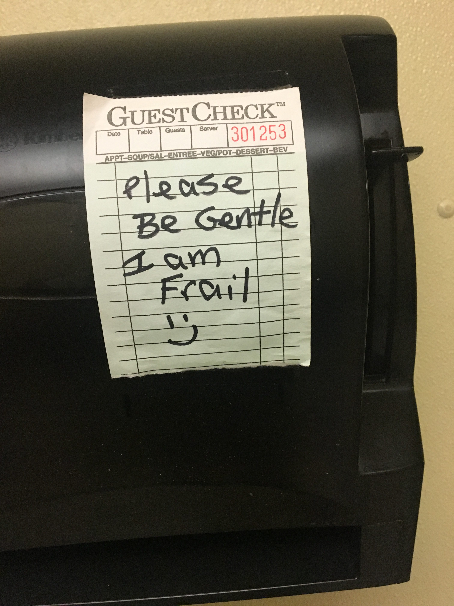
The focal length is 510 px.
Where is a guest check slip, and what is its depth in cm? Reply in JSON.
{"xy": [200, 231], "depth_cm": 20.8}
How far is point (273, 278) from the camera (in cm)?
21.4
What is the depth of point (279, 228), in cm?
21.0
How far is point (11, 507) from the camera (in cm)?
24.3
